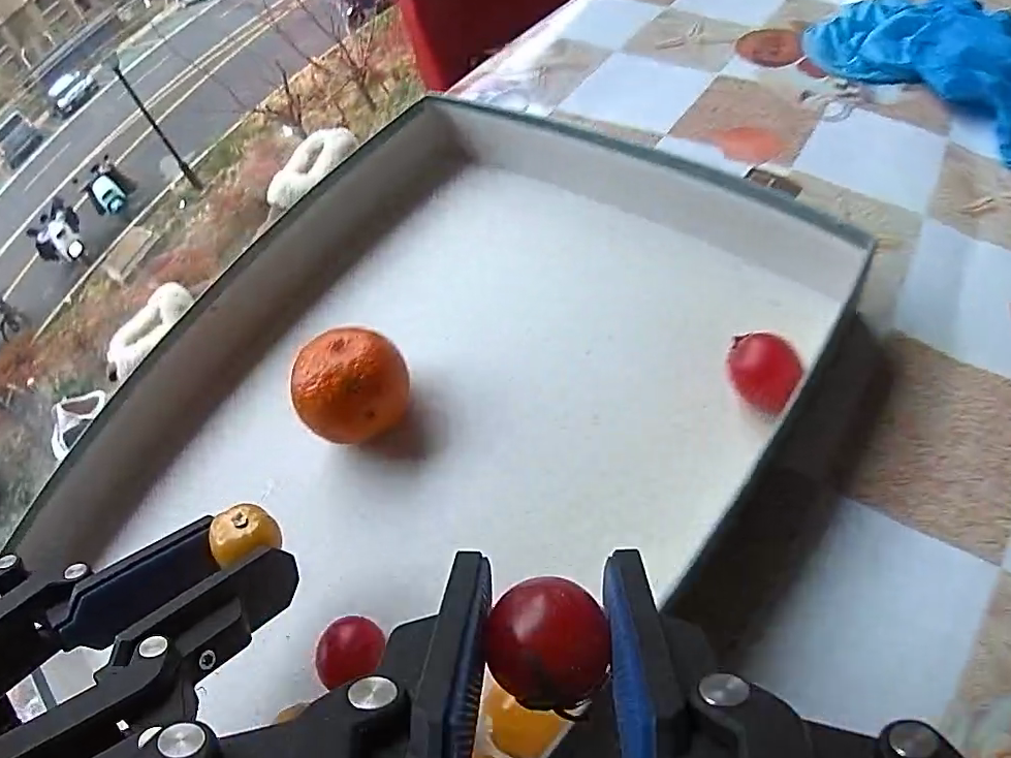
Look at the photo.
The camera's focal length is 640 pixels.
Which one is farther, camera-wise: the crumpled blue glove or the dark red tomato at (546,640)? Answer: the crumpled blue glove
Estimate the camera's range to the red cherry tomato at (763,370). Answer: 18 cm
